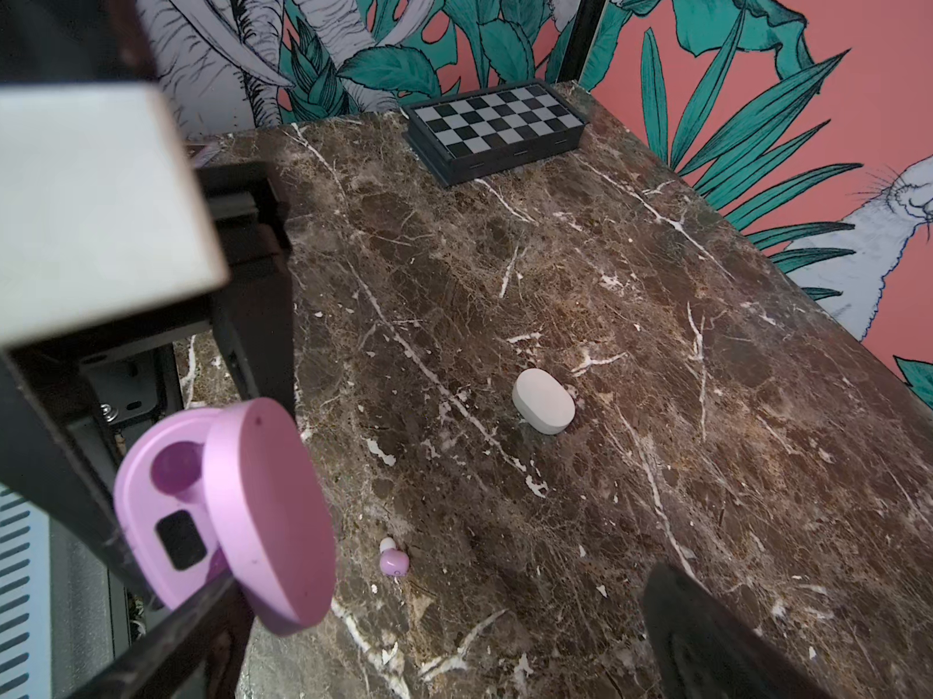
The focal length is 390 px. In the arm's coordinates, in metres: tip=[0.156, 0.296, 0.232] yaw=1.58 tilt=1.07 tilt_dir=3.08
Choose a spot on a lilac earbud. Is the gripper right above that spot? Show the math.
Lilac earbud: at (393, 559)
Where the gripper would land: (405, 626)
Offset right in the picture ≈ -0.011 m
Offset up in the picture ≈ 0.038 m
Picture right, in the arm's axes = (cos(yaw), sin(yaw)) = (cos(1.58), sin(1.58)) = (-0.009, 1.000)
Picture up, in the arm's axes = (-sin(yaw), cos(yaw)) = (-1.000, -0.009)
Move = offset right × picture right + offset up × picture up = -0.011 × (-0.009, 1.000) + 0.038 × (-1.000, -0.009) = (-0.038, -0.011) m
New position = tip + move = (0.156, 0.296) + (-0.038, -0.011) = (0.118, 0.285) m
Distance to move = √((-0.038)² + (-0.011)²) = 0.040 m
Lined up (within 0.02 m)? 0.040 ≥ 0.02, so no
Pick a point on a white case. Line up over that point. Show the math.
White case: at (544, 401)
Where the gripper would land: (405, 626)
Offset right in the picture ≈ 0.114 m
Offset up in the picture ≈ 0.158 m
Picture right, in the arm's axes = (cos(yaw), sin(yaw)) = (cos(1.58), sin(1.58)) = (-0.009, 1.000)
Picture up, in the arm's axes = (-sin(yaw), cos(yaw)) = (-1.000, -0.009)
Move = offset right × picture right + offset up × picture up = 0.114 × (-0.009, 1.000) + 0.158 × (-1.000, -0.009) = (-0.159, 0.113) m
New position = tip + move = (0.156, 0.296) + (-0.159, 0.113) = (-0.003, 0.409) m
Distance to move = √((-0.159)² + 0.113²) = 0.195 m
Lined up before the move (within 0.02 m)? 0.195 ≥ 0.02, so no
